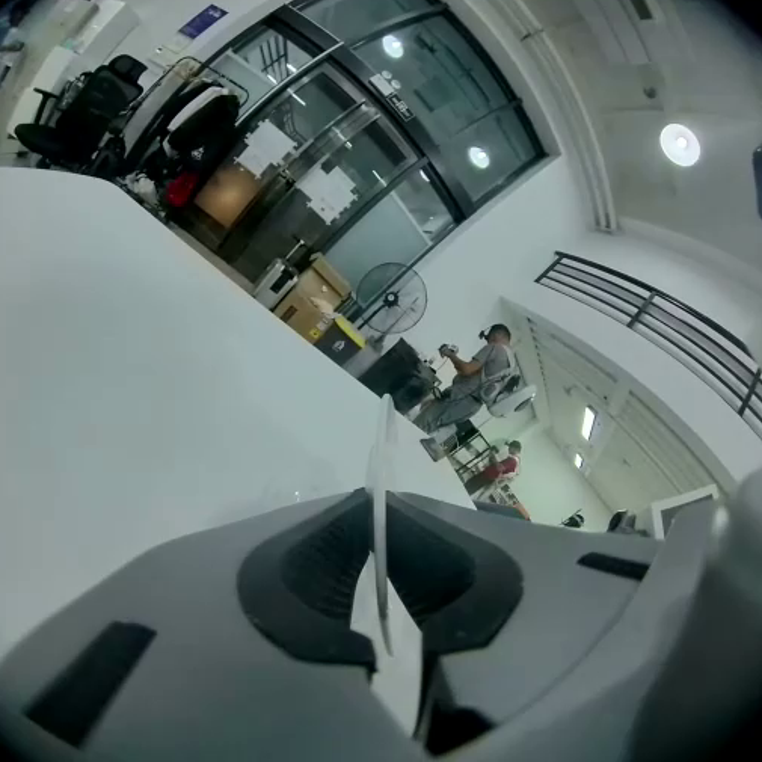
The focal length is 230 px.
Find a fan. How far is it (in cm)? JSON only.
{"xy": [403, 313], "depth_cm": 276.1}
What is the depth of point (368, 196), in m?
2.190
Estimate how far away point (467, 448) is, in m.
4.549
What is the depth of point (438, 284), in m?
2.679
